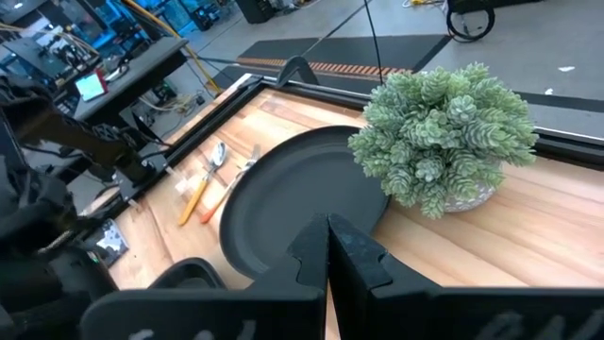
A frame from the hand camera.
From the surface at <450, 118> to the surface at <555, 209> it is 14.3cm.
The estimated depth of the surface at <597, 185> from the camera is 27.1cm.
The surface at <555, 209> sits 27.5cm from the camera.
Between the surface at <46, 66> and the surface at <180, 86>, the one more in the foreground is the surface at <46, 66>.
